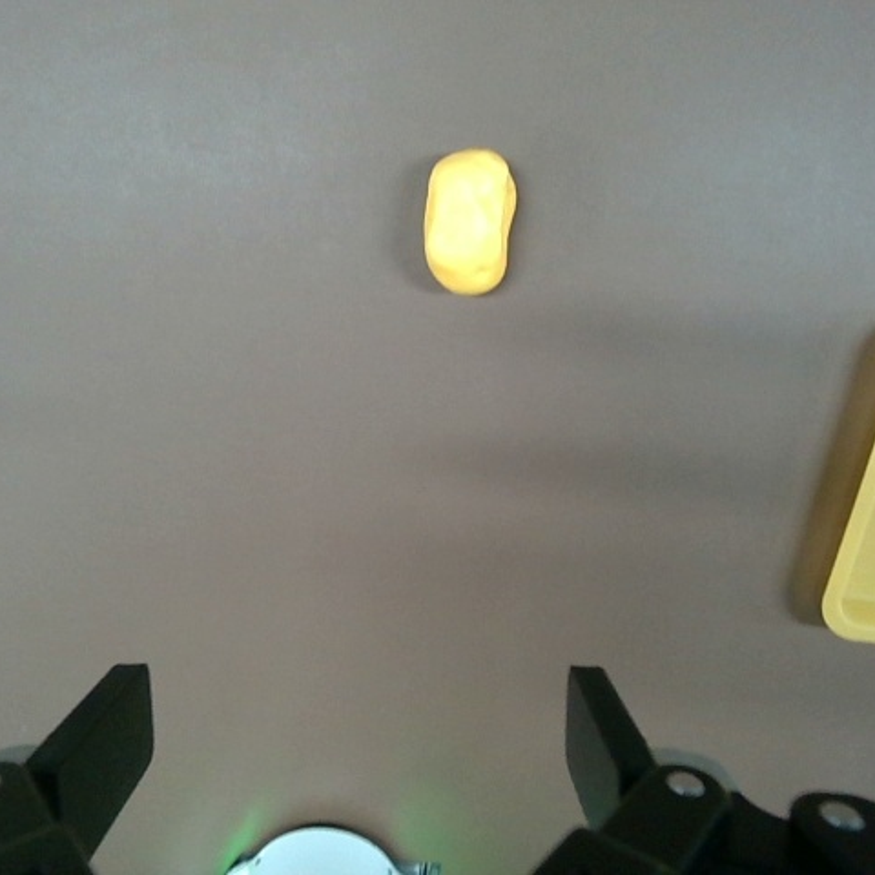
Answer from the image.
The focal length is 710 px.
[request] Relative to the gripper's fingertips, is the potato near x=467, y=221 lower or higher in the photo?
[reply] In the photo, the potato near x=467, y=221 appears higher than the gripper's fingertips.
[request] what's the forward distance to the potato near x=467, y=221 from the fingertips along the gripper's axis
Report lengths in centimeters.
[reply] Estimated 29.2 cm.
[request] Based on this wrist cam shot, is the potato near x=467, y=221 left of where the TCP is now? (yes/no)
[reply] no
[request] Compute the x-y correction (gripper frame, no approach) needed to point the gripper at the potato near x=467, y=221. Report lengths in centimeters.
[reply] Move the gripper 4.9 cm right and 17.7 cm up.
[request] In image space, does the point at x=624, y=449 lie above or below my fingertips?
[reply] In the camera image, the point at x=624, y=449 is above the fingertips.
